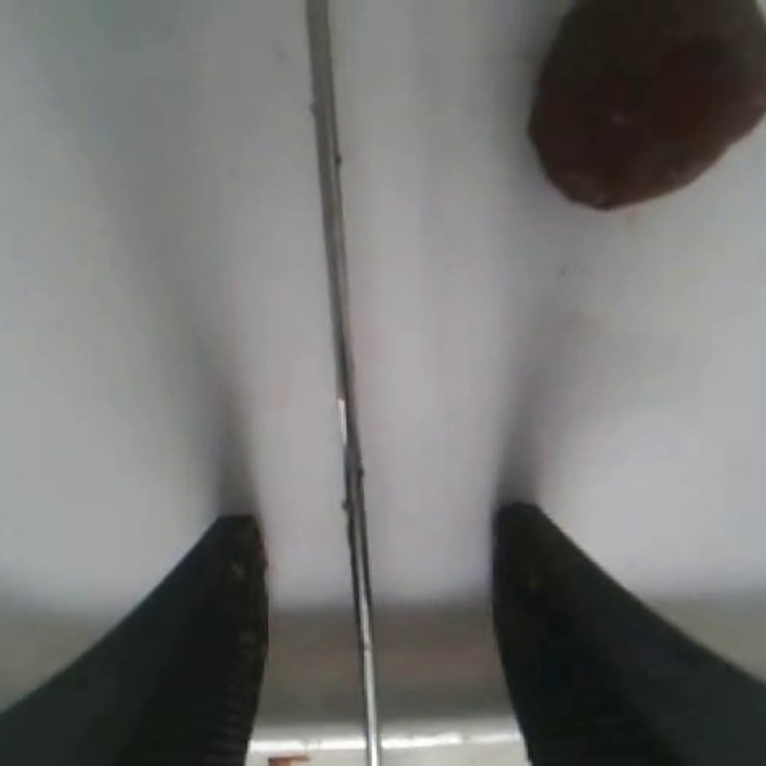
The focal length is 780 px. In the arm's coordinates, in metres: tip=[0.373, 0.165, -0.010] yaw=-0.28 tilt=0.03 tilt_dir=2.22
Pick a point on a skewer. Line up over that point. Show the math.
Skewer: pixel (343, 385)
Going straight down, the gripper lands at: (376, 544)
Error right in the image ≈ -0.006 m
Error up in the image ≈ 0.027 m
Image right, in the arm's axes = (cos(yaw), sin(yaw)) = (cos(-0.28), sin(-0.28)) = (0.961, -0.276)
Image up, in the arm's axes = (-sin(yaw), cos(yaw)) = (0.276, 0.961)
Move = error right * image right + error up * image up = -0.006 * (0.961, -0.276) + 0.027 * (0.276, 0.961) = (0.002, 0.028) m
Goal = tip + move = (0.373, 0.165) + (0.002, 0.028) = (0.375, 0.193) m
Distance to move = sqrt(0.002^2 + 0.028^2) = 0.028 m
Lined up already (within 0.02 m)? 0.028 >= 0.02, so no
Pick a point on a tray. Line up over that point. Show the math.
Tray: pixel (51, 240)
Going straight down, the gripper lands at: (376, 544)
Error right in the image ≈ -0.048 m
Error up in the image ≈ 0.049 m
Image right, in the arm's axes = (cos(yaw), sin(yaw)) = (cos(-0.28), sin(-0.28)) = (0.961, -0.276)
Image up, in the arm's axes = (-sin(yaw), cos(yaw)) = (0.276, 0.961)
Move = error right * image right + error up * image up = -0.048 * (0.961, -0.276) + 0.049 * (0.276, 0.961) = (-0.033, 0.060) m
Goal = tip + move = (0.373, 0.165) + (-0.033, 0.060) = (0.340, 0.225) m
Distance to move = sqrt((-0.033)^2 + 0.060^2) = 0.068 m
Lined up already (within 0.02 m)? 0.068 >= 0.02, so no
